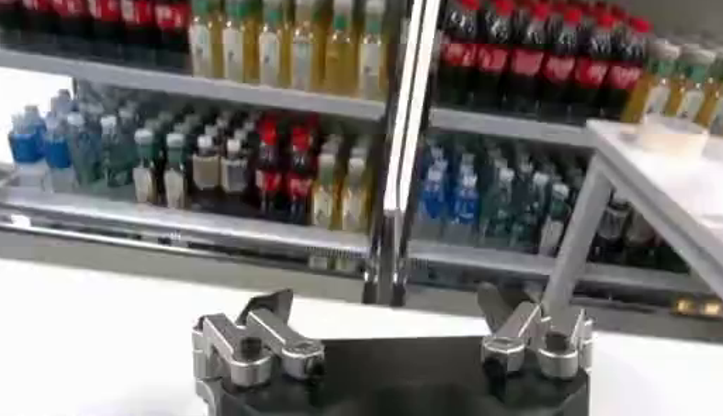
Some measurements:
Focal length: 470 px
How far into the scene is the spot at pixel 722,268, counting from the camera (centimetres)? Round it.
49
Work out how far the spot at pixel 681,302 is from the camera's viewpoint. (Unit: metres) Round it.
1.12
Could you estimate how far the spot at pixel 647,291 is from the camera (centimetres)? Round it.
111
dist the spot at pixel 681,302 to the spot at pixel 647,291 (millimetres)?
99
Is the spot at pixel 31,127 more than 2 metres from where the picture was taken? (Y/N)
N
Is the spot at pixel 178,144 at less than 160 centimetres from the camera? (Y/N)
Y
